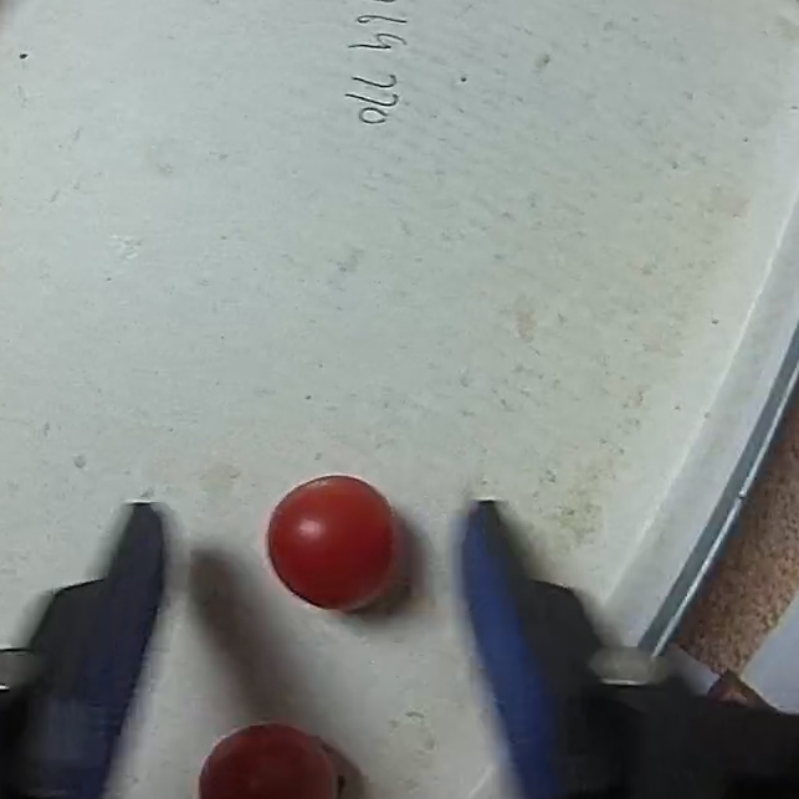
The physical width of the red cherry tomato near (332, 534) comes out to 20 mm.
